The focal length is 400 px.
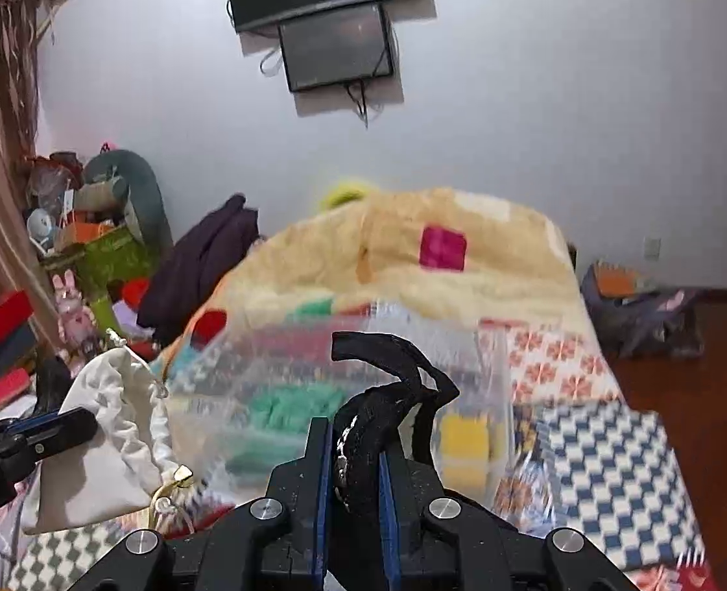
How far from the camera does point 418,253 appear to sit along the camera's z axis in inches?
28.74

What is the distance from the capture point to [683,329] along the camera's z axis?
1105 mm

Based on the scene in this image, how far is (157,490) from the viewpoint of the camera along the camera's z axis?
169 mm

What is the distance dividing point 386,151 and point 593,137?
0.81 metres

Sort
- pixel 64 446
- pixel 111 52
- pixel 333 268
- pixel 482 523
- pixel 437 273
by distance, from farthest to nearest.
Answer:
1. pixel 111 52
2. pixel 333 268
3. pixel 437 273
4. pixel 64 446
5. pixel 482 523

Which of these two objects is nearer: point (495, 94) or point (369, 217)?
point (369, 217)

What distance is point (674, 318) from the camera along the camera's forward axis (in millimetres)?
1070

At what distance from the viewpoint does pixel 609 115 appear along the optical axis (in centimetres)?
120.9

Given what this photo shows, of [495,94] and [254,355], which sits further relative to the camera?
[495,94]

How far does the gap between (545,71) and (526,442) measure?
55.59 inches

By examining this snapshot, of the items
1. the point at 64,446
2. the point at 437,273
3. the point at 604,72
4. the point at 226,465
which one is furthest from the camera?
the point at 604,72

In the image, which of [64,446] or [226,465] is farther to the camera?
[226,465]

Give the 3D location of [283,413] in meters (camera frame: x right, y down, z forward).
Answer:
(-0.066, 0.097, 0.317)

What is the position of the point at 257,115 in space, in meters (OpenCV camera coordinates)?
(-0.422, -0.745, 1.484)

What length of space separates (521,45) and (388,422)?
60.64 inches

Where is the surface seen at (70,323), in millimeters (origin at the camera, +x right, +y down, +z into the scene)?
(-880, 62, 972)

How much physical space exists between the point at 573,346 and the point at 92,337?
121.5 centimetres

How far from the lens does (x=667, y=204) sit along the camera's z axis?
128.9cm

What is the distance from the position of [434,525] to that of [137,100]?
6.700 ft

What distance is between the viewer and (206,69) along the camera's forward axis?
4.628 feet

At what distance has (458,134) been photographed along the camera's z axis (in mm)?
1388

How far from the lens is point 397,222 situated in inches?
29.95

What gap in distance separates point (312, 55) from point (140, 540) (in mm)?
1528
